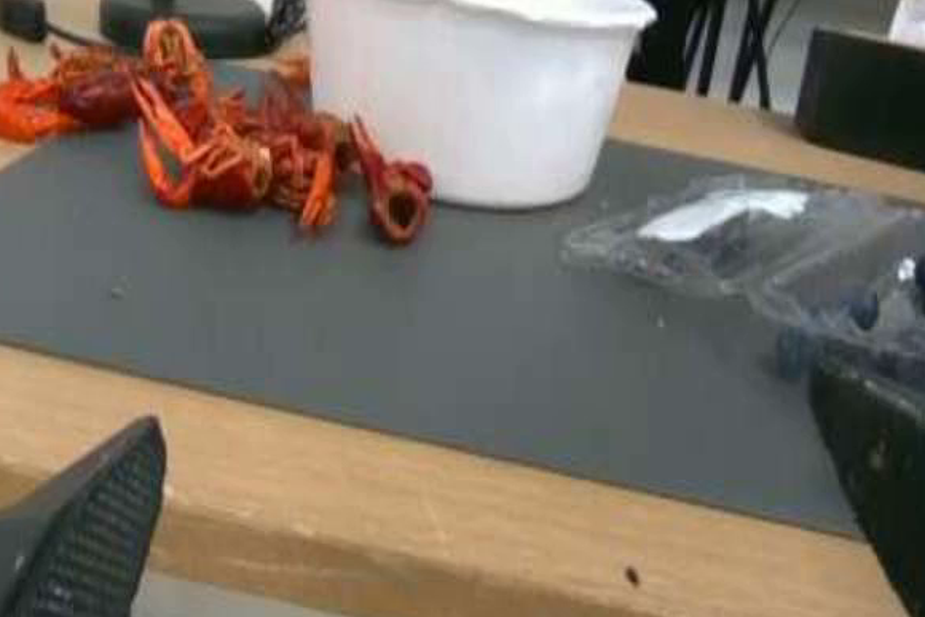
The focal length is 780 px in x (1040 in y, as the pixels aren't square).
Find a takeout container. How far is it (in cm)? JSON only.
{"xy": [479, 62], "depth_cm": 41.0}
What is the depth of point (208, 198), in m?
0.405
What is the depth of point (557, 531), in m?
0.250
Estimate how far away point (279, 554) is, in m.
0.237
